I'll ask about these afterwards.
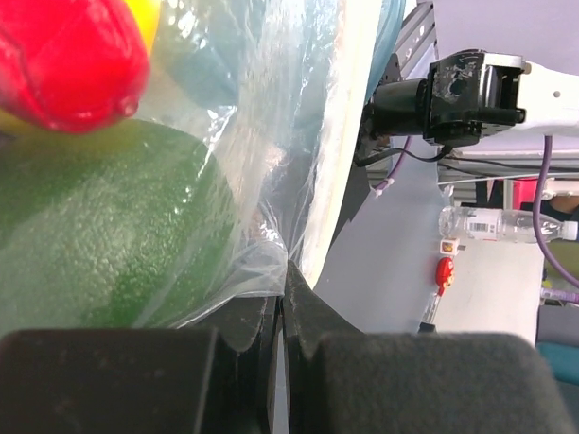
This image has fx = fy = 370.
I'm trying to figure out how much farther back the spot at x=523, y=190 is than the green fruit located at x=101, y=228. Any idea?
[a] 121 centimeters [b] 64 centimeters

a

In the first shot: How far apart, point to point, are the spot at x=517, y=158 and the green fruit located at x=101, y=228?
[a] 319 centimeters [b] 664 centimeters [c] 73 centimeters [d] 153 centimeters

c

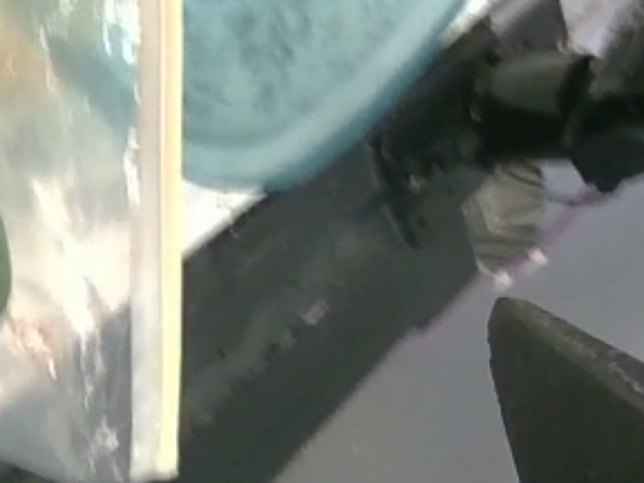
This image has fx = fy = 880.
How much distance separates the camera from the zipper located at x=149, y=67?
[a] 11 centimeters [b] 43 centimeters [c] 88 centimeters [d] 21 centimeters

d

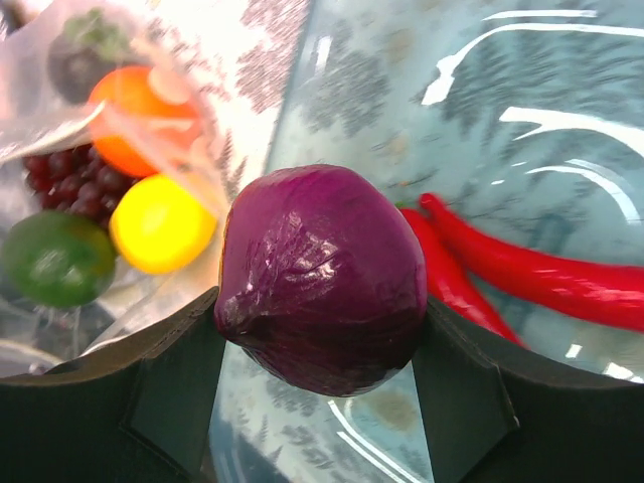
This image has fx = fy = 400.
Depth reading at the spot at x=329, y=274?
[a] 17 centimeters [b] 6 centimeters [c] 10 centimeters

c

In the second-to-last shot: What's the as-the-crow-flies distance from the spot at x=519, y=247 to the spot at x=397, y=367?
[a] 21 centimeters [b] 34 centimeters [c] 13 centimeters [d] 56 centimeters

c

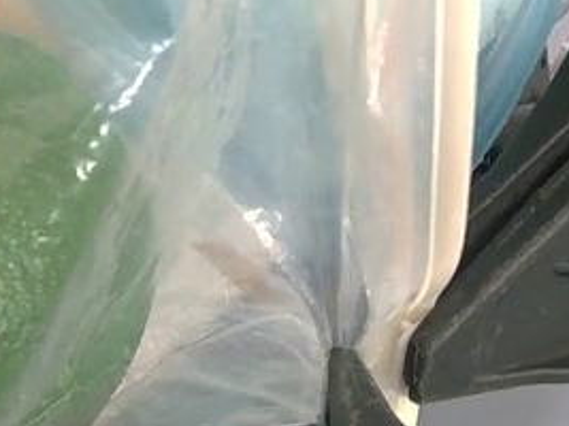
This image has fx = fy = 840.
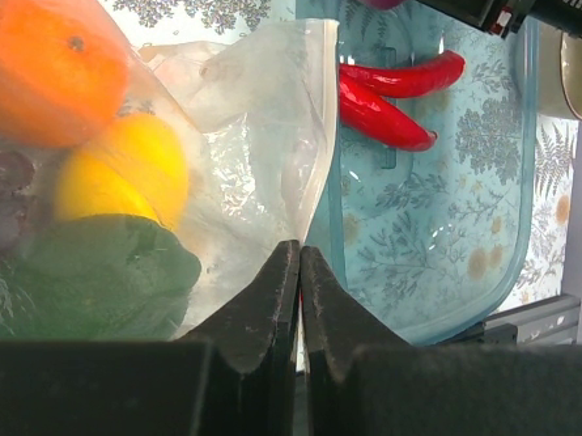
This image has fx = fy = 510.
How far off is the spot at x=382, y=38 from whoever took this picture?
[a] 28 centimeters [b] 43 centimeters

b

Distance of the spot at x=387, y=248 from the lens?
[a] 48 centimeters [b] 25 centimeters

a

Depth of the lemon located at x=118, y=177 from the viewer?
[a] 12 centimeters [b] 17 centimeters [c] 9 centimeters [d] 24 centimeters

d

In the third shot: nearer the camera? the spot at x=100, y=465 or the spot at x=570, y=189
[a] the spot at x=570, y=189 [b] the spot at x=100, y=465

b

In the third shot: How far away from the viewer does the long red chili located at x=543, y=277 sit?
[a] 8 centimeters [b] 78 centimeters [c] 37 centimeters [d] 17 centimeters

d

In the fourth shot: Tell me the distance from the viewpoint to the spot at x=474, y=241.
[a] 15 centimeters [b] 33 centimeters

a

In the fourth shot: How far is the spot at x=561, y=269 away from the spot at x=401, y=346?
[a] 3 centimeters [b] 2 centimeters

a

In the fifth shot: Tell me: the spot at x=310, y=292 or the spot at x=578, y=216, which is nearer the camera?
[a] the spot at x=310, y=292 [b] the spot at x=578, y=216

a

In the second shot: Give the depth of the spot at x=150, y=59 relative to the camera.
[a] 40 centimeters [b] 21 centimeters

b

